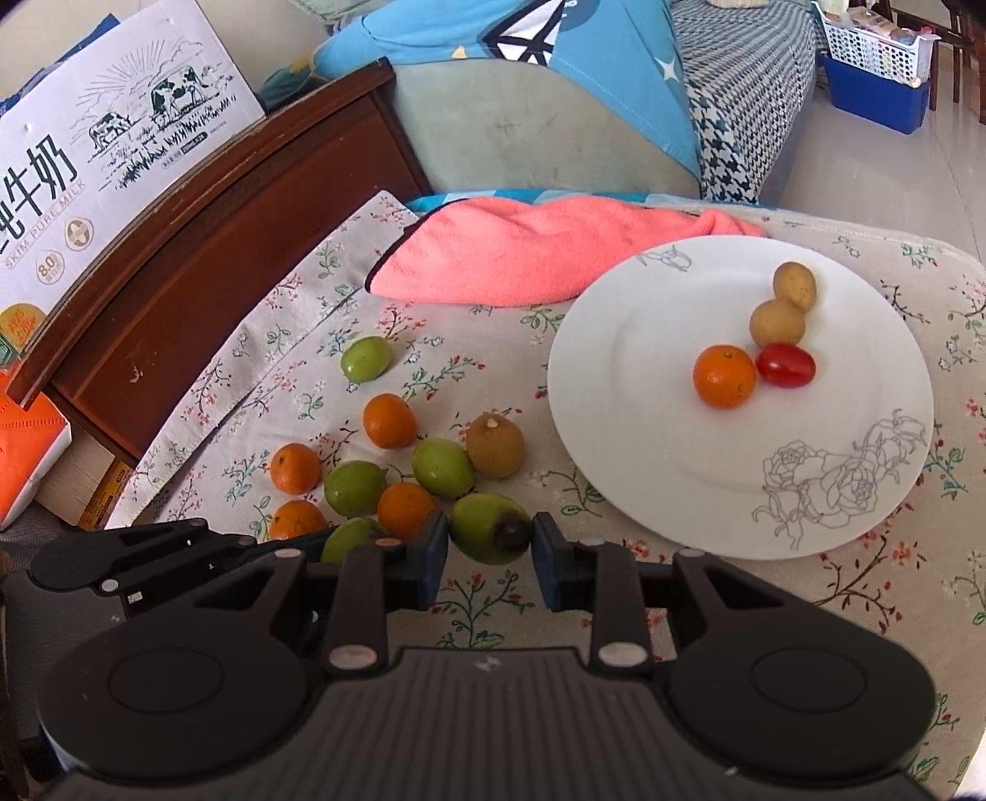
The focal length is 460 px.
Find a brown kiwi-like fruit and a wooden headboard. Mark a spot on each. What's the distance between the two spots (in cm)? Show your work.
Brown kiwi-like fruit: pixel (495, 445), depth ≈ 21.2 cm
Wooden headboard: pixel (203, 246), depth ≈ 34.2 cm
Offset across the image ≈ 31.1 cm
Depth offset = 34.2 − 21.2 = 13.0 cm
Straight-line distance = √(offset across the image² + depth offset²) = √(31.1² + 13.0²) = 33.7 cm
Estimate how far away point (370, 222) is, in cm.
44.3
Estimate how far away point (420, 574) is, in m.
0.094
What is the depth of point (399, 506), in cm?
20.4
